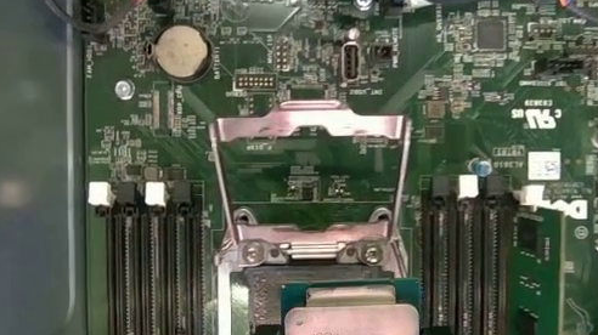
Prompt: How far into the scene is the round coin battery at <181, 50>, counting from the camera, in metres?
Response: The estimated depth of the round coin battery at <181, 50> from the camera is 0.185 m.

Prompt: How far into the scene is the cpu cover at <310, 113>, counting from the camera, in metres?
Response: The estimated depth of the cpu cover at <310, 113> from the camera is 0.192 m.

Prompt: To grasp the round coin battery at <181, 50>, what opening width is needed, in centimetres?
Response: The round coin battery at <181, 50> is roughly 2.0 cm across.

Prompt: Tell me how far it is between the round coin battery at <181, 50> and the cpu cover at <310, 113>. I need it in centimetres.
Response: Going straight from the round coin battery at <181, 50> to the cpu cover at <310, 113> covers 5.5 cm.

